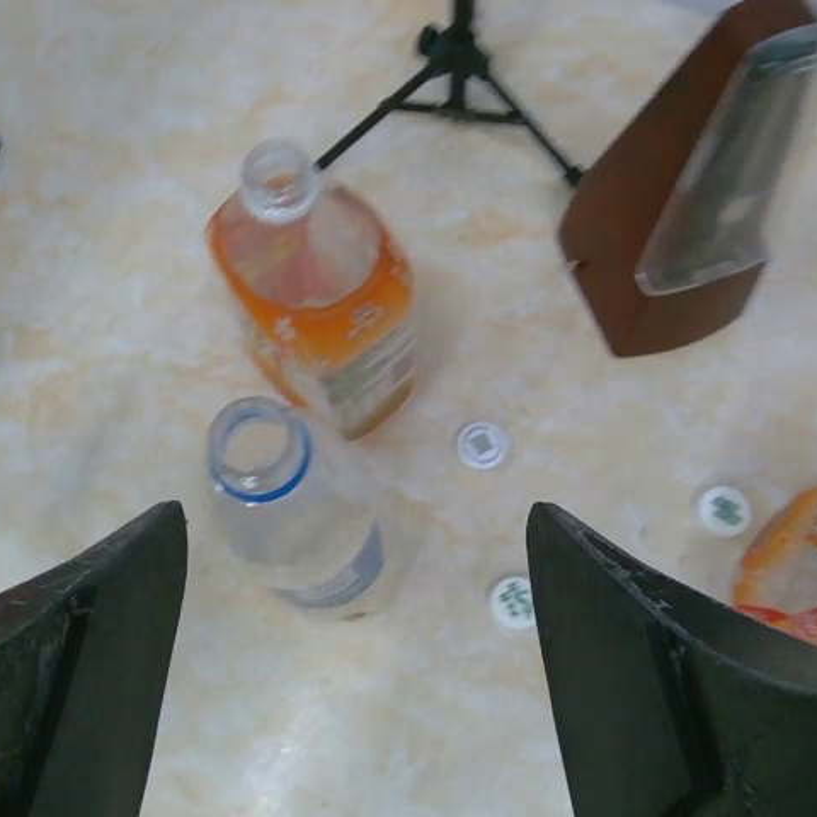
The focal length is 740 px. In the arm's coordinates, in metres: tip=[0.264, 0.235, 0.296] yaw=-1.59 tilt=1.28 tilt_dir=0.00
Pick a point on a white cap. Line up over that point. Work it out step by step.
White cap: pixel (724, 509)
Going straight down, the gripper lands at: (389, 652)
Gap right in the image: about 0.192 m
Gap up in the image: about 0.077 m
Image right, in the arm's axes = (cos(yaw), sin(yaw)) = (cos(-1.59), sin(-1.59)) = (-0.019, -1.000)
Image up, in the arm's axes = (-sin(yaw), cos(yaw)) = (1.000, -0.019)
Move = gap right * image right + gap up * image up = 0.192 * (-0.019, -1.000) + 0.077 * (1.000, -0.019) = (0.073, -0.193) m
Target = tip + move = (0.264, 0.235) + (0.073, -0.193) = (0.337, 0.042) m
Distance to move = sqrt(0.073^2 + (-0.193)^2) = 0.206 m
Lined up before the move (within 0.02 m)? 0.206 >= 0.02, so no
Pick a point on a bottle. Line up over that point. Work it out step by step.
Bottle: pixel (303, 247)
Going straight down, the gripper lands at: (389, 652)
Gap right in the image: about -0.031 m
Gap up in the image: about 0.146 m
Image right, in the arm's axes = (cos(yaw), sin(yaw)) = (cos(-1.59), sin(-1.59)) = (-0.019, -1.000)
Image up, in the arm's axes = (-sin(yaw), cos(yaw)) = (1.000, -0.019)
Move = gap right * image right + gap up * image up = -0.031 * (-0.019, -1.000) + 0.146 * (1.000, -0.019) = (0.147, 0.028) m
Target = tip + move = (0.264, 0.235) + (0.147, 0.028) = (0.411, 0.263) m
Distance to move = sqrt(0.147^2 + 0.028^2) = 0.150 m
Lined up before the move (within 0.02 m)? 0.150 >= 0.02, so no
